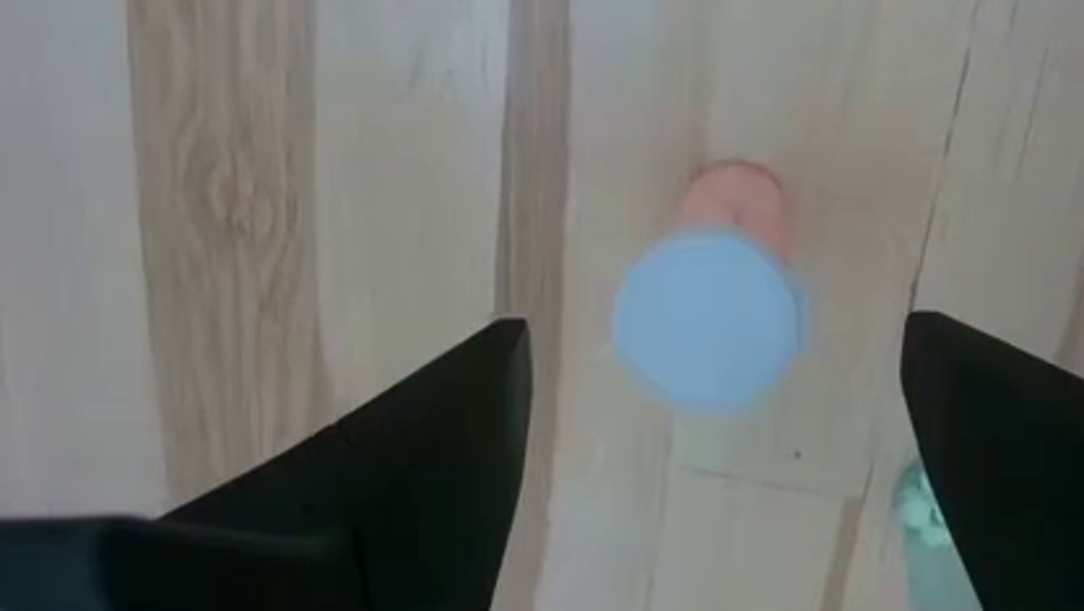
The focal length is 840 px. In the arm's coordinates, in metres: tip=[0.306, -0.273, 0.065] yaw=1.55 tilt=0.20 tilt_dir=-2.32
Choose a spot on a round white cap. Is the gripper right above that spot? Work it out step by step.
Round white cap: pixel (708, 308)
Spot straight below the gripper: (714, 334)
Offset right in the image ≈ -0.001 m
Offset up in the image ≈ 0.004 m
Image right, in the arm's axes = (cos(yaw), sin(yaw)) = (cos(1.55), sin(1.55)) = (0.021, 1.000)
Image up, in the arm's axes = (-sin(yaw), cos(yaw)) = (-1.000, 0.021)
Move = offset right × image right + offset up × image up = -0.001 × (0.021, 1.000) + 0.004 × (-1.000, 0.021) = (-0.004, -0.001) m
Target = tip + move = (0.306, -0.273) + (-0.004, -0.001) = (0.302, -0.274) m
Distance to move = √((-0.004)² + (-0.001)²) = 0.004 m
Lined up (within 0.02 m)? 0.004 < 0.02, so yes
